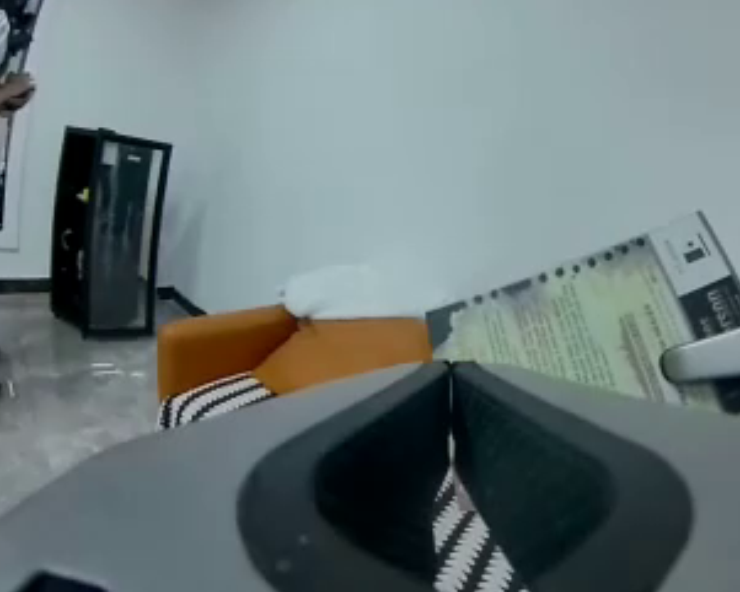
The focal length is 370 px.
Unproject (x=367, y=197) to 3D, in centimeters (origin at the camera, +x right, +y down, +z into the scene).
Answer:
(-1.5, -36.2, 136.0)

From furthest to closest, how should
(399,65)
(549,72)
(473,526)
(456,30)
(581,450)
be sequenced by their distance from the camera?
1. (399,65)
2. (456,30)
3. (549,72)
4. (473,526)
5. (581,450)

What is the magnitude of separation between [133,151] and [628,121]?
2.128m

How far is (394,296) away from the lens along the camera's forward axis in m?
1.156

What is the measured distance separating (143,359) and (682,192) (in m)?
2.272

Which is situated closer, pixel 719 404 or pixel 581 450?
pixel 581 450

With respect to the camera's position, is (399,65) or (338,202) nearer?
(399,65)

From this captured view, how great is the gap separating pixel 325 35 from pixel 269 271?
1.130 meters

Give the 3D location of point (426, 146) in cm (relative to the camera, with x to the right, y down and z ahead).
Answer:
(18.4, -50.2, 117.1)

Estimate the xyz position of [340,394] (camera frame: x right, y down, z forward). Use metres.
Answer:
(-0.008, 0.025, 0.098)

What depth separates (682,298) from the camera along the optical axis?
0.739 ft

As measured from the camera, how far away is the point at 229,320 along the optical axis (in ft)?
3.729

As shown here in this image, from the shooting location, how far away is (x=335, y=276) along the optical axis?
51.28 inches

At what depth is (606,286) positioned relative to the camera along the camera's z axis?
0.859 feet

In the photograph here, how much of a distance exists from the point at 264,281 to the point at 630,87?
169.9 centimetres

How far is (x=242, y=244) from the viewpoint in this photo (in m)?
1.916

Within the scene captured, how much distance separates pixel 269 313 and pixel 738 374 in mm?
1195

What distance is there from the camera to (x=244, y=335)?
1.151 metres

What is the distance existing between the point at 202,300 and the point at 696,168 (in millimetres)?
2433

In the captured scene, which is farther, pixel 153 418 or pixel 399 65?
pixel 153 418

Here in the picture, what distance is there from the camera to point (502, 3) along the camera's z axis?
903 mm

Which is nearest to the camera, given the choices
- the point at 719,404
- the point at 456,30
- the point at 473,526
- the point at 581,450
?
the point at 581,450

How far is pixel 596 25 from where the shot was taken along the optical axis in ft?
2.452
